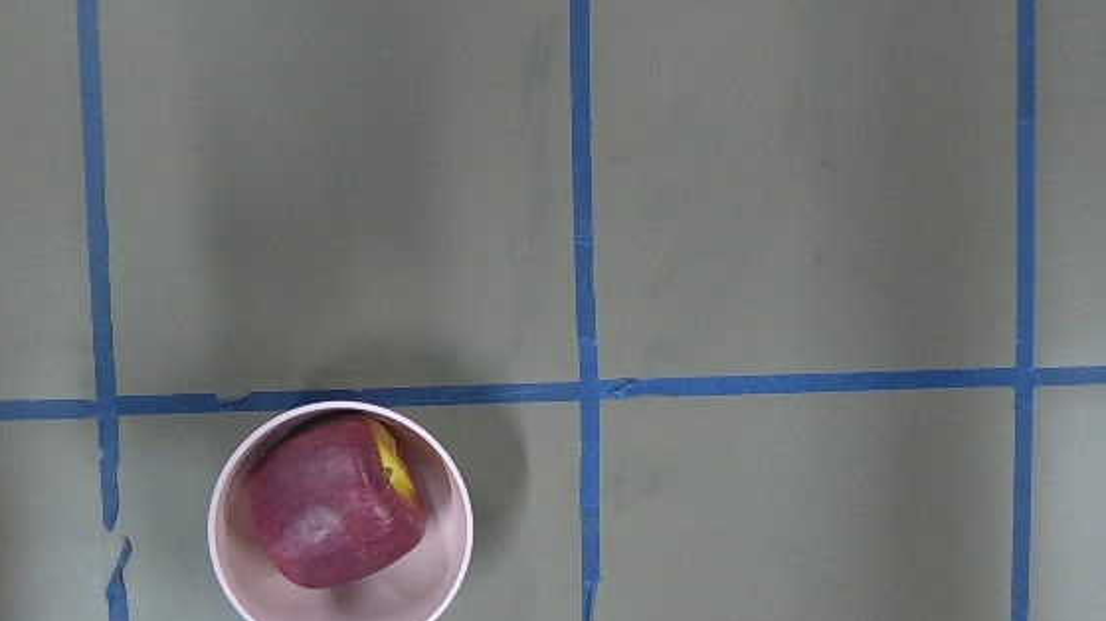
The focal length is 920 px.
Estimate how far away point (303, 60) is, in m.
0.456
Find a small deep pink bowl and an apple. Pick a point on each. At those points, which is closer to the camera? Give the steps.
Small deep pink bowl: at (368, 616), depth ~ 45.3 cm
Apple: at (335, 507), depth ~ 40.7 cm
Depths: 40.7 < 45.3
Answer: apple
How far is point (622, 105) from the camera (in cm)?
46.8
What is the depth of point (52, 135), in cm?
45.0
